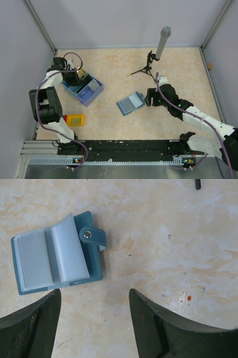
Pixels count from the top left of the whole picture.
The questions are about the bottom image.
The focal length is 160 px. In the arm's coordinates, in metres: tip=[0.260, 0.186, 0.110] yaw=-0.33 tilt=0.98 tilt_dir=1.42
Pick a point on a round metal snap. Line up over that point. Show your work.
Round metal snap: at (88, 235)
Where the gripper would land: (112, 288)
Error right in the picture ≈ -0.024 m
Error up in the picture ≈ 0.070 m
Picture right, in the arm's axes = (cos(yaw), sin(yaw)) = (cos(-0.33), sin(-0.33)) = (0.946, -0.324)
Picture up, in the arm's axes = (-sin(yaw), cos(yaw)) = (0.324, 0.946)
Move = error right × picture right + error up × picture up = -0.024 × (0.946, -0.324) + 0.070 × (0.324, 0.946) = (0.000, 0.074) m
New position = tip + move = (0.260, 0.186) + (0.000, 0.074) = (0.260, 0.260) m
Distance to move = √(0.000² + 0.074²) = 0.074 m
Lined up before the move (within 0.02 m)? 0.074 ≥ 0.02, so no
